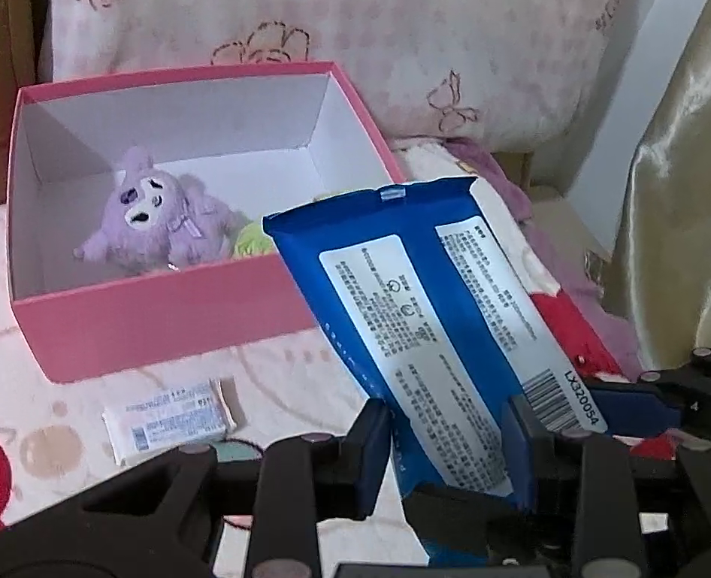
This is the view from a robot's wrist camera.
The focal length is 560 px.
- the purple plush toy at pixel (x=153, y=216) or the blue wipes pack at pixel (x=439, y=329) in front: the blue wipes pack
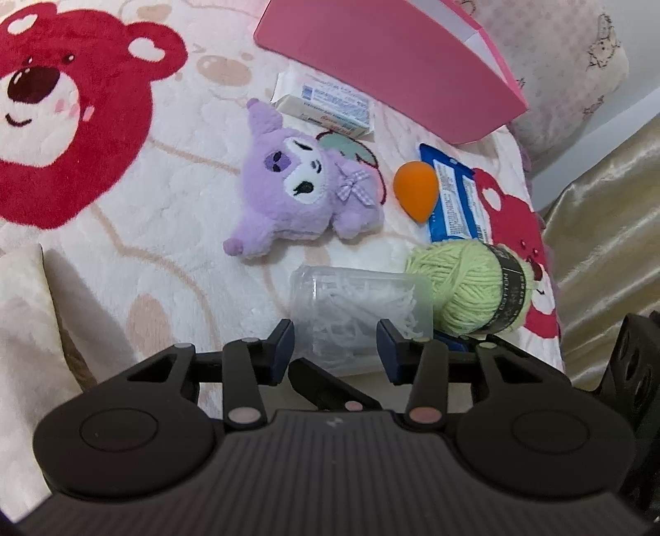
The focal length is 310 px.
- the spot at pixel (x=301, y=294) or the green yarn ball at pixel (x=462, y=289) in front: the spot at pixel (x=301, y=294)
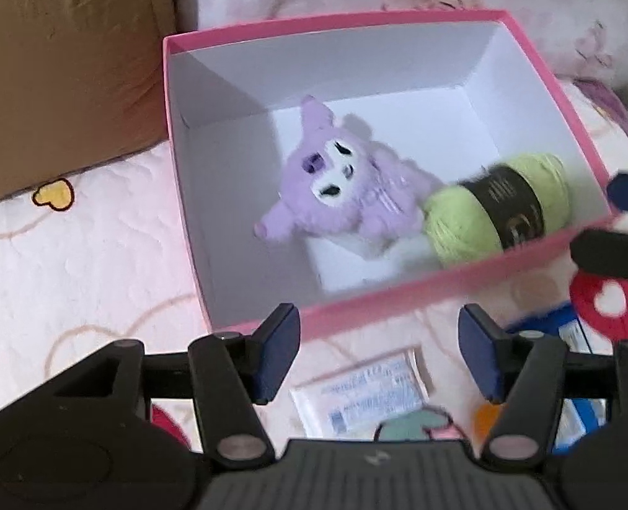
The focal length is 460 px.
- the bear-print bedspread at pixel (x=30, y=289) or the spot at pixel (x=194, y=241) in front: the spot at pixel (x=194, y=241)
